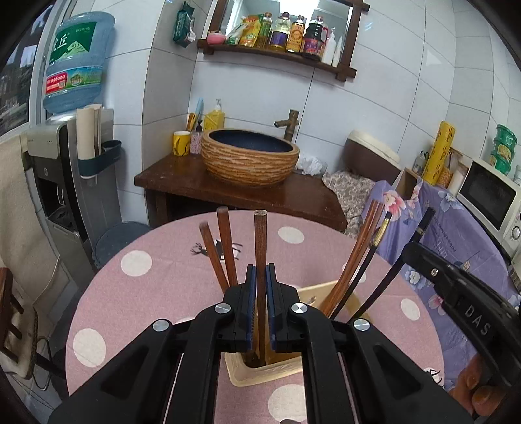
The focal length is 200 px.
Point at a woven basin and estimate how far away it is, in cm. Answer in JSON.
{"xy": [239, 156], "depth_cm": 59.0}
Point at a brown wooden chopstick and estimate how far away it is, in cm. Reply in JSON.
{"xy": [223, 218], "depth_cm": 13.1}
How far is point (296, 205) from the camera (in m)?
0.659
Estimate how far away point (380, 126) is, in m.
0.846
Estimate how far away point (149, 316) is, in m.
0.262
